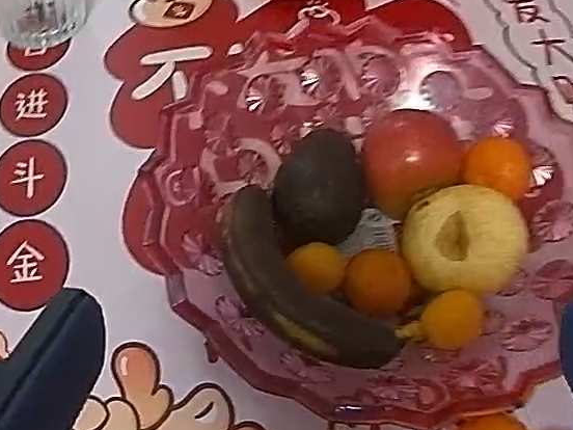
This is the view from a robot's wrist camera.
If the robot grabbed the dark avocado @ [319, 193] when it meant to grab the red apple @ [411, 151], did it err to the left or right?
Left.
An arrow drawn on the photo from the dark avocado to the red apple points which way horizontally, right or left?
Right.
